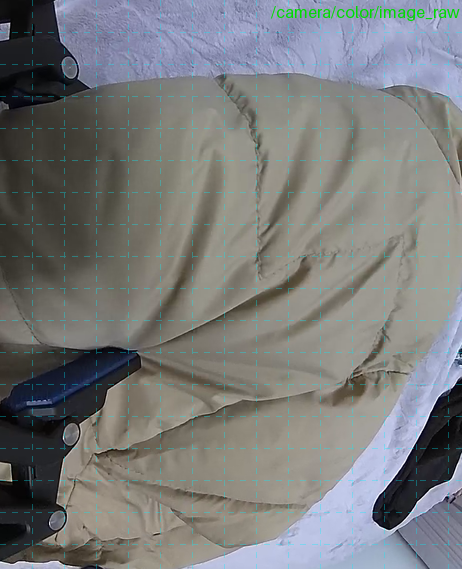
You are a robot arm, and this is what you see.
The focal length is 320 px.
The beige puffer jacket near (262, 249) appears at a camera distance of 0.092 m.
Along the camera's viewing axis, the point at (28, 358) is 0.093 m out.
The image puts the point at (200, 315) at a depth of 0.096 m.
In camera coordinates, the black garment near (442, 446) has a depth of 0.456 m.
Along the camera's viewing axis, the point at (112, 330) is 0.092 m out.
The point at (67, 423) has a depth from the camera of 0.071 m.
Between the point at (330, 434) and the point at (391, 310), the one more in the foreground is the point at (391, 310).
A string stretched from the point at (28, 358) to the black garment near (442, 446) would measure 0.663 m.
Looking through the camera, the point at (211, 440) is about 0.139 m away.
